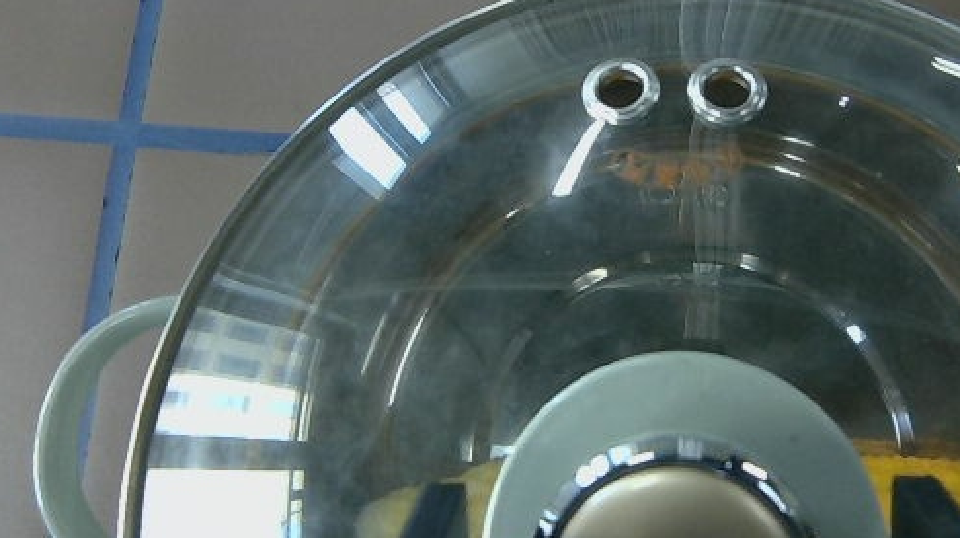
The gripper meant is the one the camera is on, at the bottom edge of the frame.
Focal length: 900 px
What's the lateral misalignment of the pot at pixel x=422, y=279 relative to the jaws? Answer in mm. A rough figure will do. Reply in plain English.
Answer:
52 mm to the left, more or less.
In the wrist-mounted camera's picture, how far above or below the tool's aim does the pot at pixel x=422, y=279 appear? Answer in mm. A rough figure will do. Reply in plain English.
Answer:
35 mm up.
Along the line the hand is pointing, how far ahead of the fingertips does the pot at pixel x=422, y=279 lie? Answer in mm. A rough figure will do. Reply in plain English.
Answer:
It's 39 mm.
